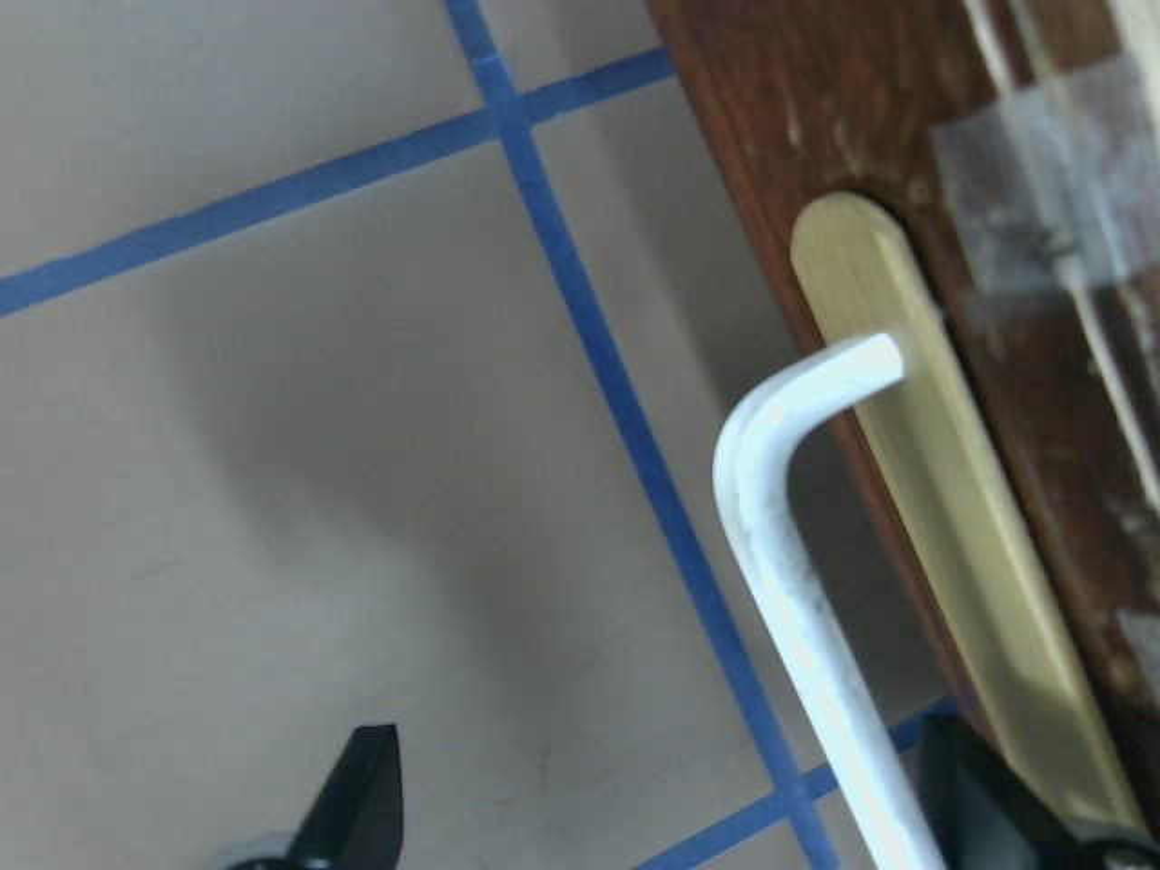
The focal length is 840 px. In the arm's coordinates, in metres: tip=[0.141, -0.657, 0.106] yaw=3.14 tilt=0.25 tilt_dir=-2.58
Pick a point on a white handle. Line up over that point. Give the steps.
White handle: at (780, 544)
Going straight down, the gripper lands at: (556, 629)
Error right in the picture ≈ 0.012 m
Error up in the picture ≈ 0.040 m
Picture right, in the arm's axes = (cos(yaw), sin(yaw)) = (cos(3.14), sin(3.14)) = (-1.000, 0.002)
Picture up, in the arm's axes = (-sin(yaw), cos(yaw)) = (-0.002, -1.000)
Move = error right × picture right + error up × picture up = 0.012 × (-1.000, 0.002) + 0.040 × (-0.002, -1.000) = (-0.012, -0.040) m
Goal = tip + move = (0.141, -0.657) + (-0.012, -0.040) = (0.129, -0.697) m
Length of the move = √((-0.012)² + (-0.040)²) = 0.042 m
Already lined up (within 0.02 m)? 0.042 ≥ 0.02, so no
